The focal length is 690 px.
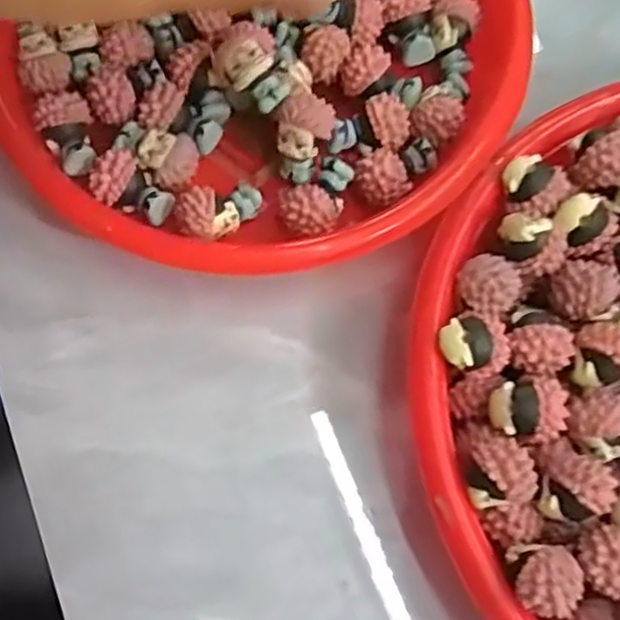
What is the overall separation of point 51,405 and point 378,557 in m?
0.120

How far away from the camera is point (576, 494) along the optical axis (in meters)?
0.195

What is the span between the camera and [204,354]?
0.778ft

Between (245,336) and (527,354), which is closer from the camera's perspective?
(527,354)

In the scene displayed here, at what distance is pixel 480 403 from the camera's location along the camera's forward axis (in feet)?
0.721

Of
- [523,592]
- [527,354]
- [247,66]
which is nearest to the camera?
[523,592]

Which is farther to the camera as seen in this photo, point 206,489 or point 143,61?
point 143,61

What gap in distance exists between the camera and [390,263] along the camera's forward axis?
256mm

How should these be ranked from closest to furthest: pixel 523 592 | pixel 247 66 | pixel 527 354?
1. pixel 523 592
2. pixel 527 354
3. pixel 247 66

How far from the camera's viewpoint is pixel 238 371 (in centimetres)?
23.6

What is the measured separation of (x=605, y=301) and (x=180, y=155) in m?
0.145

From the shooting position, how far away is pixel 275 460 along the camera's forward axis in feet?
0.740

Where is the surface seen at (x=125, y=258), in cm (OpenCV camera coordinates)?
(-6.8, -1.8, 24.6)

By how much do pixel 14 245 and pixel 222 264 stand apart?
0.082 m

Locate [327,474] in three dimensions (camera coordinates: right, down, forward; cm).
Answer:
(0.5, 5.5, 22.4)

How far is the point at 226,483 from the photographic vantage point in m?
0.221

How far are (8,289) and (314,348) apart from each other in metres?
0.110

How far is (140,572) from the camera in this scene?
0.209 meters

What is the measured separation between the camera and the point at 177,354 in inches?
9.29

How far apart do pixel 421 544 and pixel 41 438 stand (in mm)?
130

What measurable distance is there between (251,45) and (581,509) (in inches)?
7.04

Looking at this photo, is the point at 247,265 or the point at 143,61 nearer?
the point at 247,265

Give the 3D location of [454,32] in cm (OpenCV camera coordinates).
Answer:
(5.2, -10.2, 27.0)
